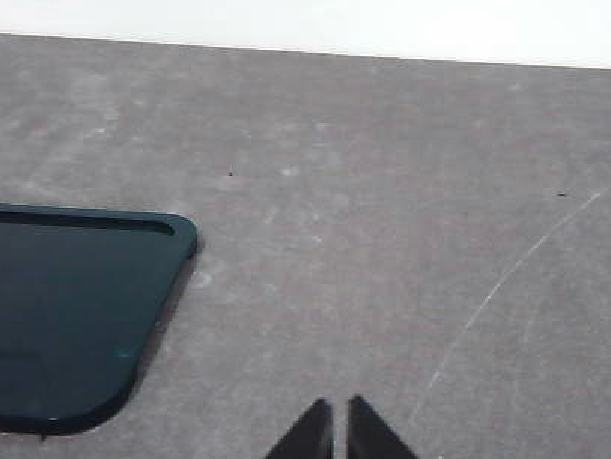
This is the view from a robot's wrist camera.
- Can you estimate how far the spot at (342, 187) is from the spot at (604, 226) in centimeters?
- 16.8 cm
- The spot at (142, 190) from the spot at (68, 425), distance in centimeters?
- 20.3 cm
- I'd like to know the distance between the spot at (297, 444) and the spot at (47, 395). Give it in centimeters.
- 21.1 cm
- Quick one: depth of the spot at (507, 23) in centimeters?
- 66.8 cm
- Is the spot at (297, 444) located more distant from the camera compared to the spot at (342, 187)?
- no
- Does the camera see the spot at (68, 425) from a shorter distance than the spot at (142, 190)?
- yes
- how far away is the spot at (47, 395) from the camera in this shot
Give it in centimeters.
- 28.1 cm
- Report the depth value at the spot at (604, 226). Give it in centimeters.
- 41.8 cm
